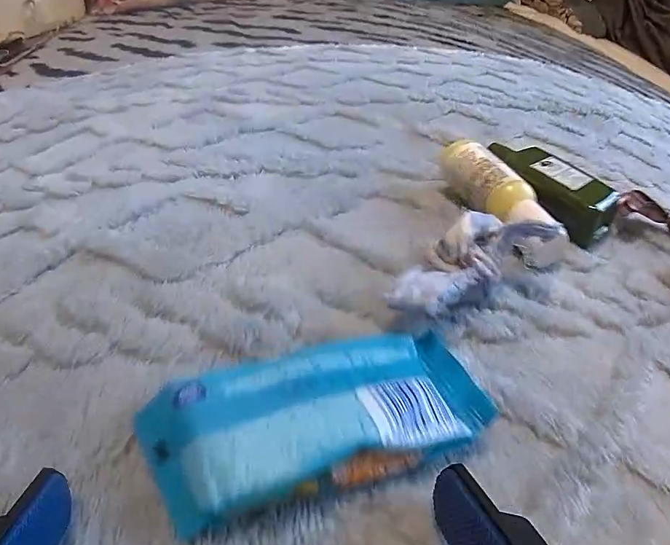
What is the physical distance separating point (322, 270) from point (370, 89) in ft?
0.824

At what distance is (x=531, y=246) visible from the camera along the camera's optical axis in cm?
19.2

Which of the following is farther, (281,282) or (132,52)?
(132,52)

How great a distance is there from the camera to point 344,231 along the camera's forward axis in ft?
0.662

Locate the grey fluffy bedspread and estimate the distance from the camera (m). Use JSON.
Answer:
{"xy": [35, 225], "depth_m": 0.198}

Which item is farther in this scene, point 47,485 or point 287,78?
point 287,78

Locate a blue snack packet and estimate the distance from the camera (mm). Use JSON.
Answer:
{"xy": [313, 422], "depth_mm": 102}

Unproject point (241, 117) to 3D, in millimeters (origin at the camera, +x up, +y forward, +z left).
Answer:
(112, 303, 62)

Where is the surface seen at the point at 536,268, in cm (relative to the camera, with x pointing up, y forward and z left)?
(0.5, 19.6, -9.5)

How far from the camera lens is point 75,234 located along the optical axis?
190 mm

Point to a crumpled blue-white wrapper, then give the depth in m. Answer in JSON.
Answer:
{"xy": [464, 269], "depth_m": 0.165}

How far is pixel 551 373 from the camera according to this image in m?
0.150

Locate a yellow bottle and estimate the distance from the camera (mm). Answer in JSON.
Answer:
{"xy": [494, 182], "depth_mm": 211}

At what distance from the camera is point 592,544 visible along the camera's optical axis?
0.327 feet

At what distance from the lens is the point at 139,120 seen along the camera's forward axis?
299 millimetres

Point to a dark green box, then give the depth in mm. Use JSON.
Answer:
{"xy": [559, 188], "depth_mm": 209}

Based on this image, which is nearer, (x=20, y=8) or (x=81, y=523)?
(x=81, y=523)

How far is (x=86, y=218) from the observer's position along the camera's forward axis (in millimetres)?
200

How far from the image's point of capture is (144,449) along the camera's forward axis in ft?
0.342

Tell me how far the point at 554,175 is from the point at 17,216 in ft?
0.965

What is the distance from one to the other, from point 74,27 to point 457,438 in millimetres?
1339
